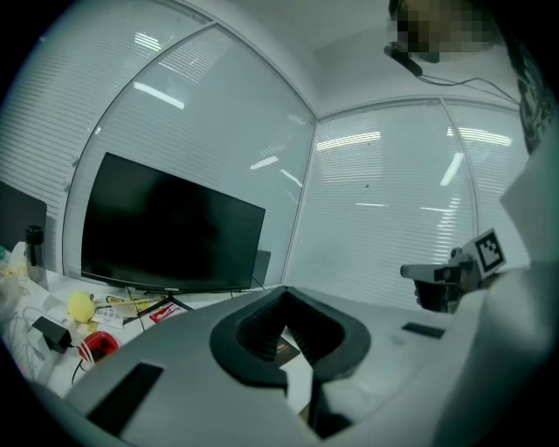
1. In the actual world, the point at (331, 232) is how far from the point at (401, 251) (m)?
Estimated: 0.437 m.
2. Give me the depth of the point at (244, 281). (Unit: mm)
It's about 531 mm away.
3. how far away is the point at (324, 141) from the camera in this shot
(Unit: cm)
105.8 cm, roughly.
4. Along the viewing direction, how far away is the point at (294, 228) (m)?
About 1.038 m from the camera.
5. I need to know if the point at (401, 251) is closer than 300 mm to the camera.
no
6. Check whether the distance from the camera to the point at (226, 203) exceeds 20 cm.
yes
